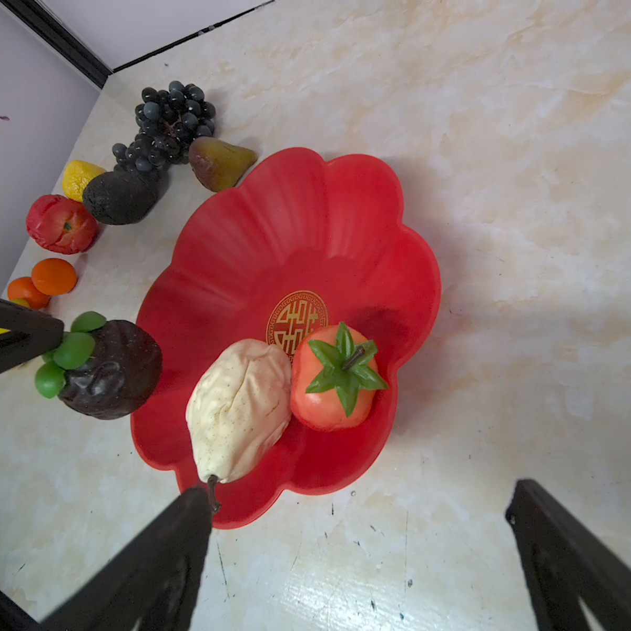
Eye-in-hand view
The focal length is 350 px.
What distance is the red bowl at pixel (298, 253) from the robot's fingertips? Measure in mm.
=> 249 millimeters
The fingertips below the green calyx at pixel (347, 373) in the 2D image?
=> yes
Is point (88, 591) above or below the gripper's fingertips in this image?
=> below
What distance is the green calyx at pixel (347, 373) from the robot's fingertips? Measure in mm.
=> 103 millimeters
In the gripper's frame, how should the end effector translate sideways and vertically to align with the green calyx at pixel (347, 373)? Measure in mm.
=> left by 9 millimeters, down by 32 millimeters
